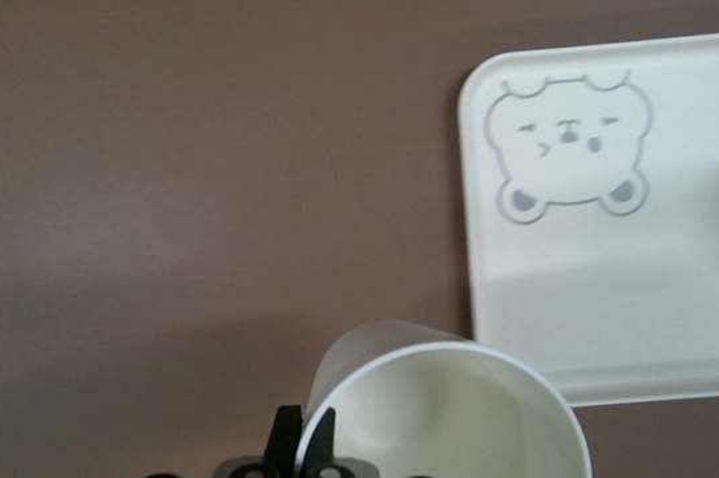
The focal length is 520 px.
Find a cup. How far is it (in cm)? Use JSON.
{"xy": [440, 406], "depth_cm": 20.5}
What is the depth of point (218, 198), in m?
0.332
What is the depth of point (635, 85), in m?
0.317
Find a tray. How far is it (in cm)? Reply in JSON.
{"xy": [612, 154], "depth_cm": 32.1}
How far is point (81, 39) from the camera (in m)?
0.328
